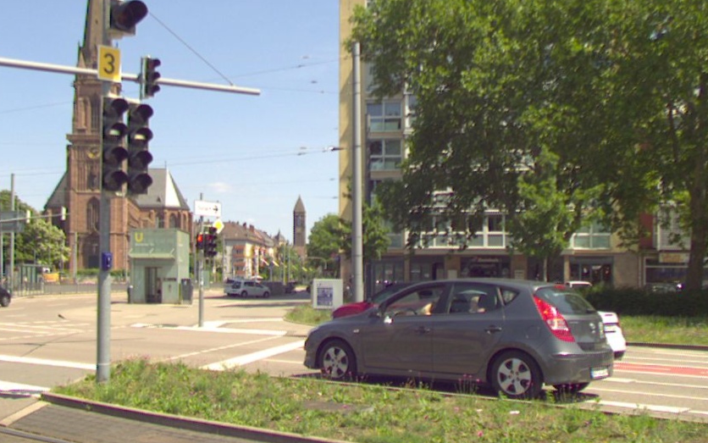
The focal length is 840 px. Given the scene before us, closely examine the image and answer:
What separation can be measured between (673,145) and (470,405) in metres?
30.0

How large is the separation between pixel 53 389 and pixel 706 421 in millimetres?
6970

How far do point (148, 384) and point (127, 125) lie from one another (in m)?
3.09

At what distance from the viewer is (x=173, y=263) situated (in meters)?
47.6

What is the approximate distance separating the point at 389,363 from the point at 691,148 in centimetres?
3296

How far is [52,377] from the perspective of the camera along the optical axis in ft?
39.3

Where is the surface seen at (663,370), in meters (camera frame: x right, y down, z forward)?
(5.39, 2.56, 15.44)

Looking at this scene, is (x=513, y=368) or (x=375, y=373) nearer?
(x=513, y=368)

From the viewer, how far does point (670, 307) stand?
38.0 metres

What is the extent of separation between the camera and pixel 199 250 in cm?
2831

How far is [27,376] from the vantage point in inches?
481

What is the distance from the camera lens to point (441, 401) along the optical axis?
9.31 m

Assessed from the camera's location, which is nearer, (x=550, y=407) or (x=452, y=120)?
(x=550, y=407)

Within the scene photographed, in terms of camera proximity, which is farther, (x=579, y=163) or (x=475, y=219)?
(x=475, y=219)

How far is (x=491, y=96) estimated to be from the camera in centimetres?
4002

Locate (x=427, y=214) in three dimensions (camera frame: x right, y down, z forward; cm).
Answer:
(401, -32, 4843)

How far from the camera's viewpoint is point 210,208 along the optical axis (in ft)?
95.4

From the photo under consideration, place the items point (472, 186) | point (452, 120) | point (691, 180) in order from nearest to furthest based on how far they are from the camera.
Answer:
point (691, 180) < point (472, 186) < point (452, 120)

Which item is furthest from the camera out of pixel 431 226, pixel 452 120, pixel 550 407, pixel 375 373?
pixel 431 226

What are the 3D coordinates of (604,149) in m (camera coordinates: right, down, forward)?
(10.04, -2.80, 35.85)

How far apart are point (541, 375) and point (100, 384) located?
5512 mm

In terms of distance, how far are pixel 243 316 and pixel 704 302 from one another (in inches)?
777

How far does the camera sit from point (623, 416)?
8.49 meters
